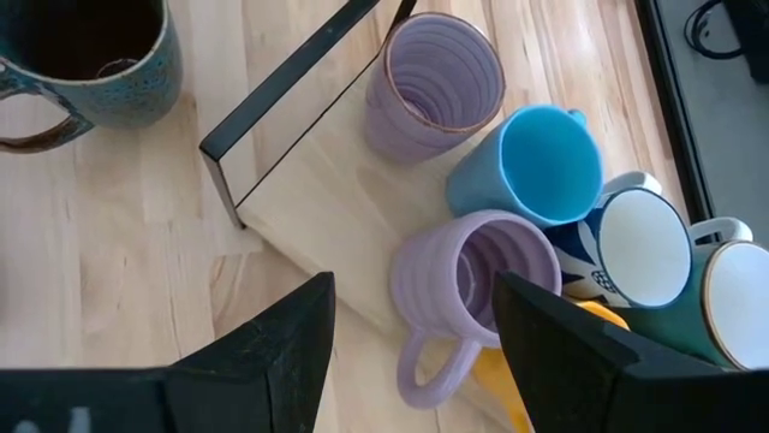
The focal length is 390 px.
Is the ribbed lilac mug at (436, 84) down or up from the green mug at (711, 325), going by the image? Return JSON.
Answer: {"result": "up"}
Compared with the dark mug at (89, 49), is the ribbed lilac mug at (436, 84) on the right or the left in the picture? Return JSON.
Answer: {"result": "right"}
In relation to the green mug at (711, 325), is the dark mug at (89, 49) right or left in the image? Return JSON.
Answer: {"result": "left"}
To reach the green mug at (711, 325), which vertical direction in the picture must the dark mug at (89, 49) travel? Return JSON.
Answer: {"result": "down"}
